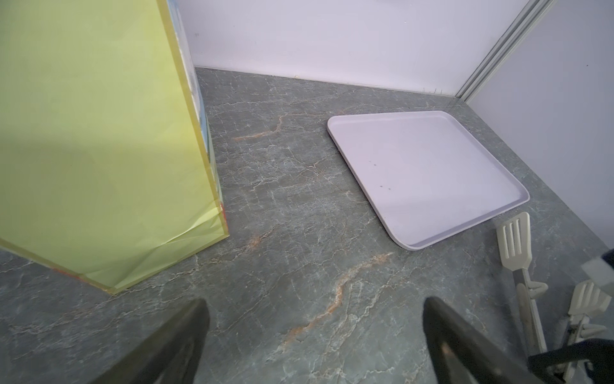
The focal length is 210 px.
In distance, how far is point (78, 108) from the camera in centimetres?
9.5

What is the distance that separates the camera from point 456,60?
62.6 cm

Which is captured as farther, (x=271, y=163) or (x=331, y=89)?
(x=331, y=89)

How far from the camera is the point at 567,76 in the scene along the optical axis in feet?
1.66

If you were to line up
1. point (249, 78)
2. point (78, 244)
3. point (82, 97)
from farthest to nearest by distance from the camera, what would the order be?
point (249, 78), point (78, 244), point (82, 97)

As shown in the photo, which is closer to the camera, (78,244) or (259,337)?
(78,244)

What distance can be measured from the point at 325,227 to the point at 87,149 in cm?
23.9

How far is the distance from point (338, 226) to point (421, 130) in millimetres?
342

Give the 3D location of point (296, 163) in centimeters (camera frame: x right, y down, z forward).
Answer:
(-2.3, -3.9, 34.9)

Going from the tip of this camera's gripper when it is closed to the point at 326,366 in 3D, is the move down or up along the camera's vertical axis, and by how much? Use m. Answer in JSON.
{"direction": "down", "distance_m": 0.109}

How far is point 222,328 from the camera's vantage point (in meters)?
0.20

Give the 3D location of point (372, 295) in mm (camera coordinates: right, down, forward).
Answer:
(74, 119, 258)

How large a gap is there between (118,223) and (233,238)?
0.403ft

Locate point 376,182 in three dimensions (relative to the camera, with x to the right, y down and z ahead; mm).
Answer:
(110, -10, 365)

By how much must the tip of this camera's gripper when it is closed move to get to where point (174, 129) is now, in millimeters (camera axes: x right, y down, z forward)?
(-80, -84, 34)

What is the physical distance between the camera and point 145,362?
64mm

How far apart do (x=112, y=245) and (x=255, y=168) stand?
19.2cm

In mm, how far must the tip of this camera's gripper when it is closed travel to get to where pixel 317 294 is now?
162

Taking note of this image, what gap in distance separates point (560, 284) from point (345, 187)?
0.37m

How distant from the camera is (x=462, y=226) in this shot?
35.9 centimetres

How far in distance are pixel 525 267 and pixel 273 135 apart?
42.6cm

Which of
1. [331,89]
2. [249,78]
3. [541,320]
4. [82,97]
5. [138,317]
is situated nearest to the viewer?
[82,97]

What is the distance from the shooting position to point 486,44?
0.61m

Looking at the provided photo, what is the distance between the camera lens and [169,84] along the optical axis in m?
0.11

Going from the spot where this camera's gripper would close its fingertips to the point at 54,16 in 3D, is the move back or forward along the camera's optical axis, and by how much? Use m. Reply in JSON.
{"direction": "back", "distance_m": 0.018}

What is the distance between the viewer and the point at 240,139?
1.142 ft

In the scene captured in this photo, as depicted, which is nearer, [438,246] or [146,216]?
[146,216]
